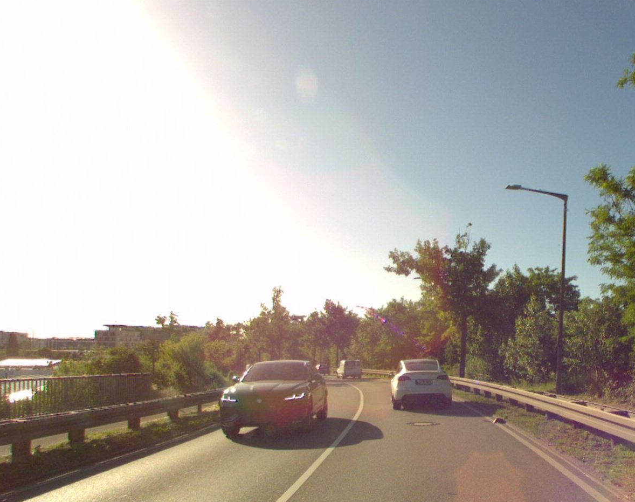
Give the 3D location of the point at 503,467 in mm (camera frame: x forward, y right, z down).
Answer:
(6524, 2536, 2899)

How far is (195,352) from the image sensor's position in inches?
1083

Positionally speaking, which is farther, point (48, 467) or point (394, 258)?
point (394, 258)

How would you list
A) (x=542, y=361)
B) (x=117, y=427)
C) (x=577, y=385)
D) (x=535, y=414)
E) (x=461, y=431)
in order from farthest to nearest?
1. (x=542, y=361)
2. (x=577, y=385)
3. (x=117, y=427)
4. (x=535, y=414)
5. (x=461, y=431)

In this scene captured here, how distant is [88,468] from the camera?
28.1 ft

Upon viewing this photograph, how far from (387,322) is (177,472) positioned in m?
43.2

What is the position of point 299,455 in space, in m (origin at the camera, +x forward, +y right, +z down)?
(8.54, -0.31, 3.33)

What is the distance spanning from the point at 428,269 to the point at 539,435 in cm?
1820

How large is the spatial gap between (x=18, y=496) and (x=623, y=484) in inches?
283

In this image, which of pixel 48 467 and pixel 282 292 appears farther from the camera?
pixel 282 292

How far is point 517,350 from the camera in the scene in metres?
31.1

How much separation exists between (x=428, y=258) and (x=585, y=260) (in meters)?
16.8

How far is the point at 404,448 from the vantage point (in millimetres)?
8543

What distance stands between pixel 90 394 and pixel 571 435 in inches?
524

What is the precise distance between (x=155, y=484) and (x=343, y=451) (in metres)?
3.04

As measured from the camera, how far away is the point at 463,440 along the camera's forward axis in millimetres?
9106

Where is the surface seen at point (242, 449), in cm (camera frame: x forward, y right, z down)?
(942, -133, 349)

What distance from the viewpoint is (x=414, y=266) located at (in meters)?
27.4

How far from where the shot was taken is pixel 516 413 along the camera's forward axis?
12019 millimetres

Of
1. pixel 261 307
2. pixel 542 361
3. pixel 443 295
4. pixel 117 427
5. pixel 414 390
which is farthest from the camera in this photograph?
pixel 261 307

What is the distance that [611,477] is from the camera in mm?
5184

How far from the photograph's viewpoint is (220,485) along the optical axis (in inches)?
267

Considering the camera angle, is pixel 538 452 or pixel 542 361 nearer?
pixel 538 452
